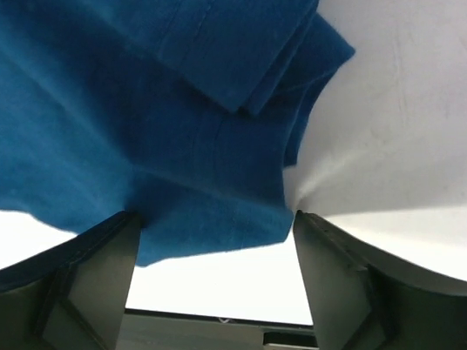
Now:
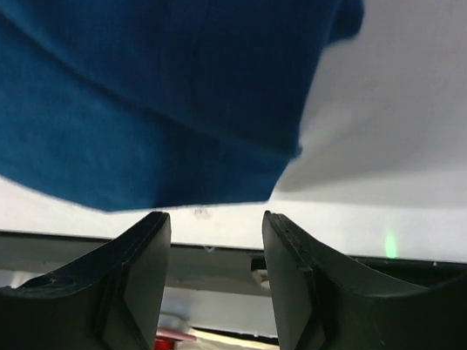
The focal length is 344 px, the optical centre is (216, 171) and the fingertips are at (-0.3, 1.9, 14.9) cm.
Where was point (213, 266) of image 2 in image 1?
[228, 340]
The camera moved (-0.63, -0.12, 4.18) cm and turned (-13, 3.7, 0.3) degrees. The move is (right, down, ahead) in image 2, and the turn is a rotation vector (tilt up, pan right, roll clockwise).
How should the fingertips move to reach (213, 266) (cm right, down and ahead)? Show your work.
In image 1: (228, 340)
Lens distortion: small, but the point shifts too little to triangulate reliably
Estimated depth ≈ 28.0 cm
Right of the camera = (x - centre x) * depth / focal length = (213 - 216) * 28.0 / 344 = -0.2 cm
Down from the camera = (y - centre y) * depth / focal length = (266 - 171) * 28.0 / 344 = 7.7 cm
Offset = (right, down, depth) - fingertips = (-0.2, 7.7, 28.0) - (-0.3, 1.9, 14.9) = (0.1, 5.8, 13.1) cm
Between the fingers? no
